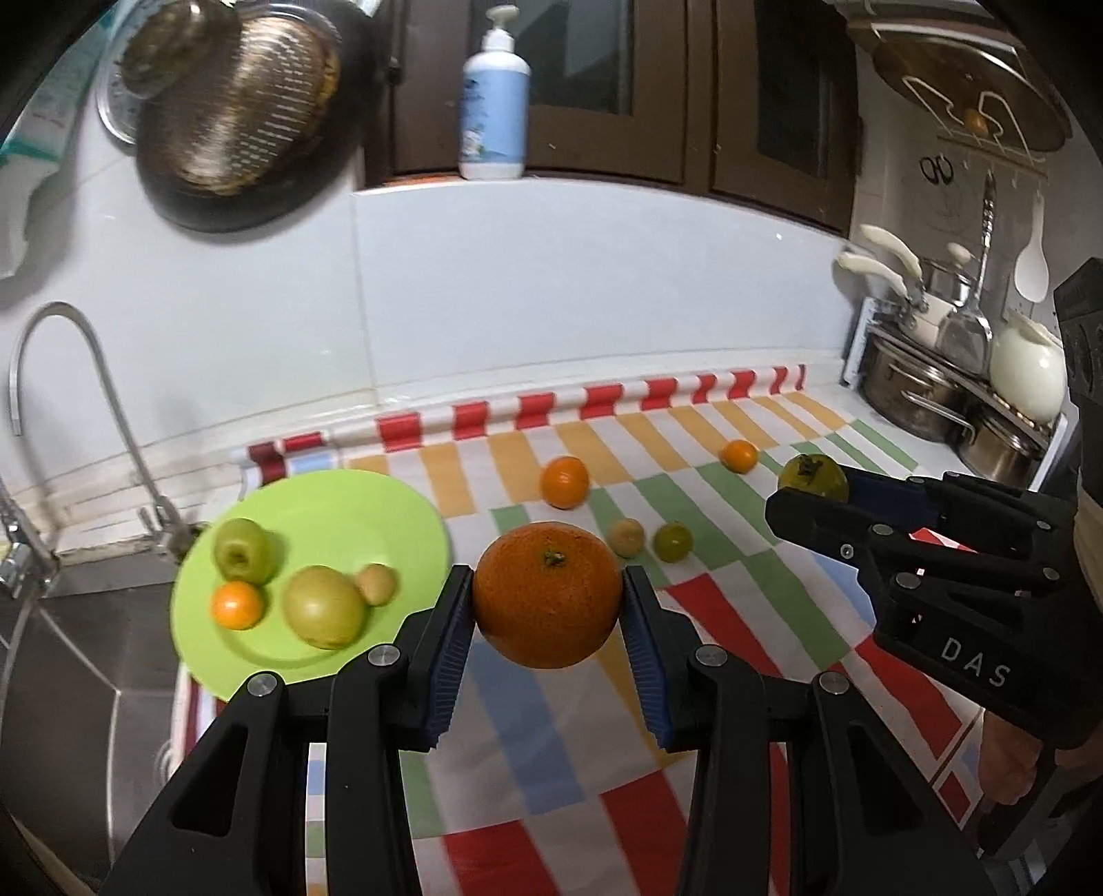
For grasp planning: is the width of the large round orange at (545,598) more than 60 mm?

Nope

Tell me whether the large round orange at (545,598) has to head closer to the camera or farther from the camera to reach the green apple at (243,546).

Farther

Using the wrist camera's axes, express the position of the lime-green plastic plate at (346,521) relative to the green apple at (243,546) as left/right, up/down and forward/back distances. A rough figure will do.

46 mm right, then 11 mm up, then 80 mm forward

Toward the large round orange at (545,598): must the green apple at (243,546) shift left or right in the frame?

Right

